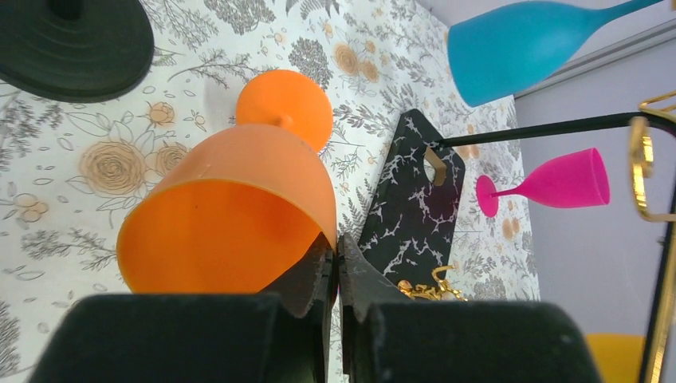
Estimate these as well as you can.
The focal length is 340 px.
The camera is separated from pixel <481, 175> by 23.6 inches.
The depth at the bowl at <231, 207> is 6.8 inches.
Given pixel <254, 62> and pixel <135, 262>, the farther one from the lens is pixel <254, 62>.
From the lens, pixel <93, 148> is about 9.2 inches away.
In this photo, of pixel <481, 341> and pixel <493, 79>, the more distant one is pixel <493, 79>.
From the viewpoint of this photo, pixel <88, 163> is 9.1 inches away.
